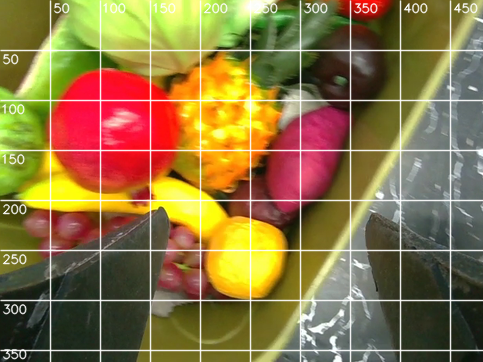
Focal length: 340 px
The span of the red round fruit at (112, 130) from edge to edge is 6.8 centimeters.
